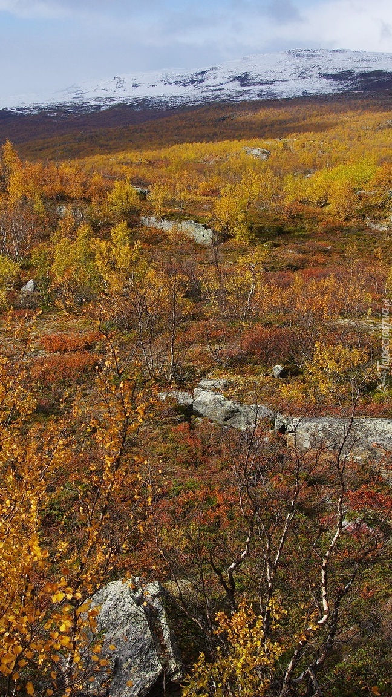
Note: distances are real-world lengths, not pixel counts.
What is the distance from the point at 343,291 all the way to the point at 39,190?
44.8 metres

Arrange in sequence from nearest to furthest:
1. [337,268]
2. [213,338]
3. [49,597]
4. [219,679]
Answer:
1. [219,679]
2. [49,597]
3. [213,338]
4. [337,268]

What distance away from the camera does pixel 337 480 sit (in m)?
8.94

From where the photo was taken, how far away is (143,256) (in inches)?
1563

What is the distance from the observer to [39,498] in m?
5.46

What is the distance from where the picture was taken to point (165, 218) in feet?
167

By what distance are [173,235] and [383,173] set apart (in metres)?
43.0

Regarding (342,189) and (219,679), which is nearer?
(219,679)

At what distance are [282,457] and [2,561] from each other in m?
11.0

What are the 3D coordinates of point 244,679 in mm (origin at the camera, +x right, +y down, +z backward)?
(604, 4149, -4738)

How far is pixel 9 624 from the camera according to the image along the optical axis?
146 inches

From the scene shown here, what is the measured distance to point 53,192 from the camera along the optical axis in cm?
5397

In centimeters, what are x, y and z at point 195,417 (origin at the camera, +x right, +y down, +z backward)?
(-4, 296, -1627)

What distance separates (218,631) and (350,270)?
30760 millimetres

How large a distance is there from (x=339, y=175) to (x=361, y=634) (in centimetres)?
7338

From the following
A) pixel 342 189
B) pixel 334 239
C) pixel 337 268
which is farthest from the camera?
pixel 342 189

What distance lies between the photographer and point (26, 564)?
3508 millimetres

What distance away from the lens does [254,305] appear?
84.8 ft

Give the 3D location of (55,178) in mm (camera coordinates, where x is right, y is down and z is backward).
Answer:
(-21284, -25789, -57375)

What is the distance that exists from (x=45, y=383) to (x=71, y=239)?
25496 millimetres

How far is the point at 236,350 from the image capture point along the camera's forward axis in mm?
20812

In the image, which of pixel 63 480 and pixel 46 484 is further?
pixel 63 480

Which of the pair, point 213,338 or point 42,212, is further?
point 42,212
